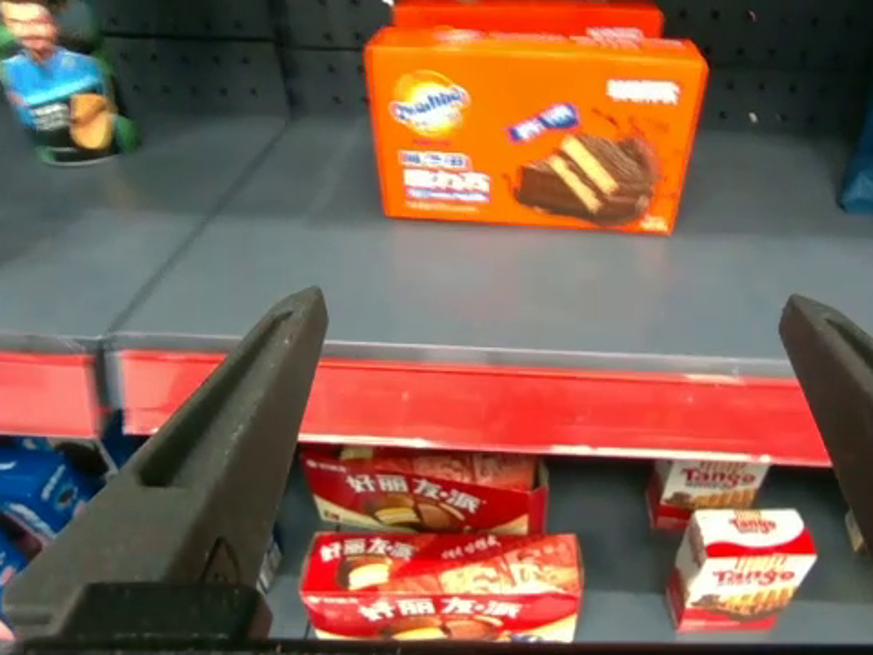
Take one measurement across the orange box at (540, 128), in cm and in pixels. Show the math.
True size ≈ 19.0 cm
Opposite edges: (371, 118), (692, 138)
Apparent size = √((692 - 371)² + (138 - 118)²) = 322 px
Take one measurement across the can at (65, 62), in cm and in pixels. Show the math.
True size ≈ 6.6 cm
Opposite edges: (8, 94), (101, 43)
Apparent size = √((101 - 8)² + (94 - 43)²) = 106 px
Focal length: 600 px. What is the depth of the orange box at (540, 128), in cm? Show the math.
Depth = focal length · true size / apparent size = 600 · 19.0 / 322 = 35.4 cm
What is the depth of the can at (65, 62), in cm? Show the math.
Depth = focal length · true size / apparent size = 600 · 6.6 / 106 = 37.4 cm
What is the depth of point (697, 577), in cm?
53.3
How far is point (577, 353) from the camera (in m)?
0.287
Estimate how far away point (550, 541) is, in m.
0.513
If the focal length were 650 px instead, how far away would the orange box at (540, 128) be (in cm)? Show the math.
Depth = focal length · true size / apparent size = 650 · 19.0 / 322 = 38.4 cm
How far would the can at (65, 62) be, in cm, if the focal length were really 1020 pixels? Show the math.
Depth = focal length · true size / apparent size = 1020 · 6.6 / 106 = 63.5 cm
